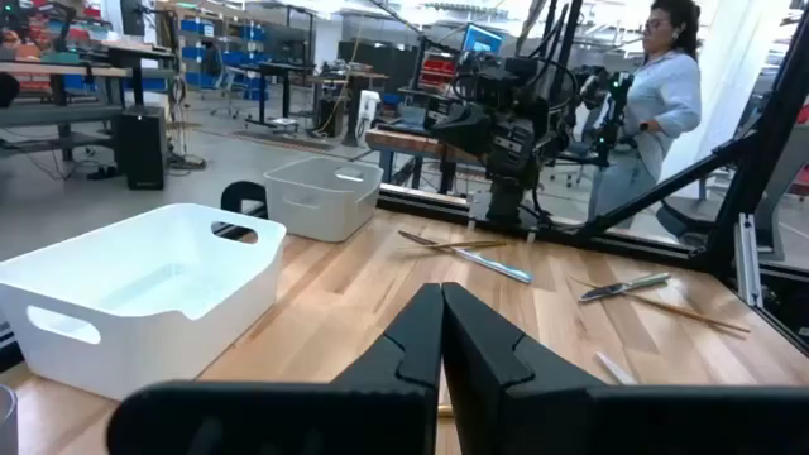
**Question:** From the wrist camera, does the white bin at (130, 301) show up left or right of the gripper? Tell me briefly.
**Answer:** I'm going with left.

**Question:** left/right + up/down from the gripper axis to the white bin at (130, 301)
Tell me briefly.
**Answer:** Move the gripper 27.8 centimetres left and 14.2 centimetres down.

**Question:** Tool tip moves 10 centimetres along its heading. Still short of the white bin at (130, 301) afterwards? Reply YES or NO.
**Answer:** YES

